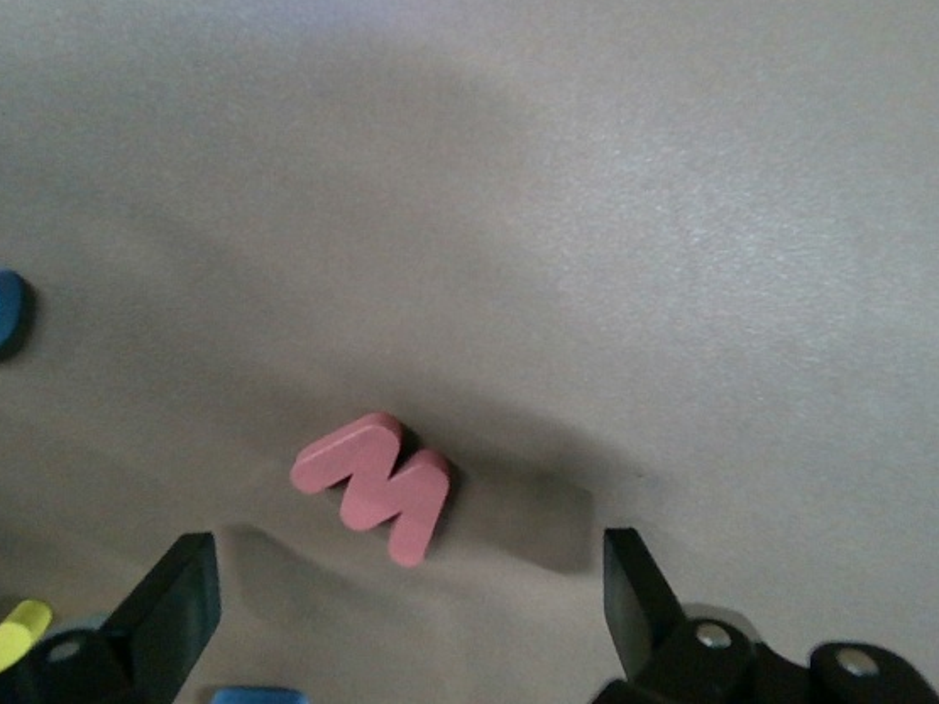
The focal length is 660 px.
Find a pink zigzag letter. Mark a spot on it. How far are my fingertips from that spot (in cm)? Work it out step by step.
Where the fingertips would meet: pixel (412, 539), depth ~ 16.4 cm
Pink zigzag letter: pixel (359, 454), depth ~ 14.0 cm
Ahead = object depth - fingertip depth = 14.0 - 16.4 = -2.4 cm
Right of the fingertips ~ -1.0 cm
Down from the fingertips ~ -2.7 cm
Straight-line distance = sqrt(ahead**2 + right**2 + down**2) = sqrt((-2.4)**2 + (-1.0)**2 + (-2.7)**2) = 3.7 cm
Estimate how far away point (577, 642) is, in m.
0.159
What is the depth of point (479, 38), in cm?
13.3
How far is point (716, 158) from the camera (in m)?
0.137
